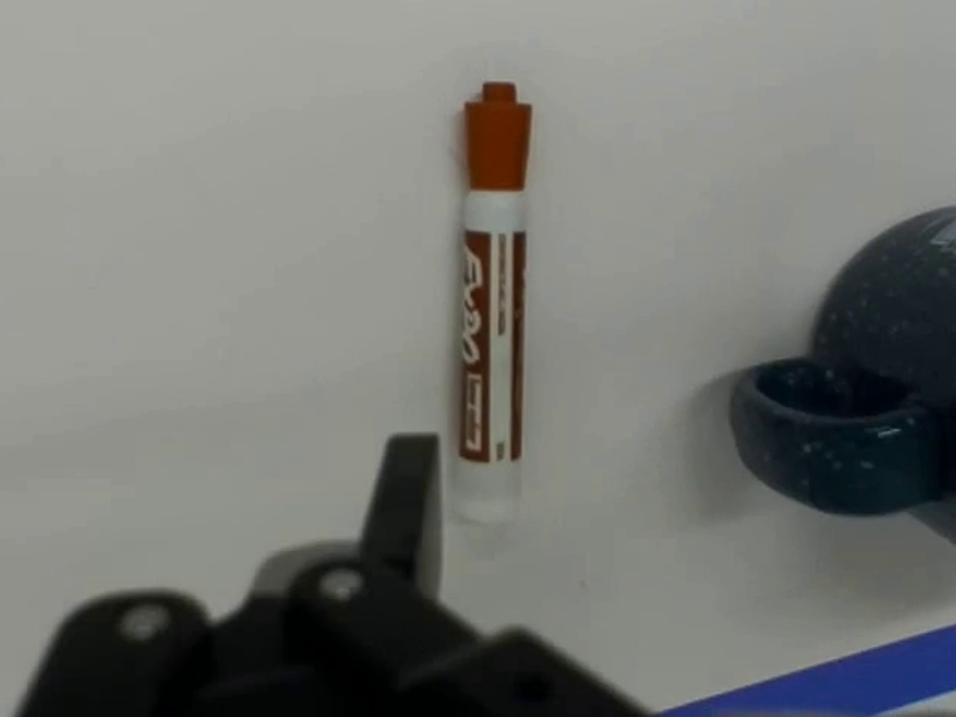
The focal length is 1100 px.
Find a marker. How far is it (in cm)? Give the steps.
Pixel: (495, 113)
Opposite edges: (486, 523), (499, 83)
Span in the image = sqrt((499 - 486)**2 + (523 - 83)**2) = 440 px
Physical span ~ 12.8 cm
Distance from the camera = focal length * physical span / span in the image = 1100 * 12.8 / 440 = 32.0 cm
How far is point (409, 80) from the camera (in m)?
0.304
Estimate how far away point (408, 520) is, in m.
0.130
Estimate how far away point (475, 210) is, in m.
0.307
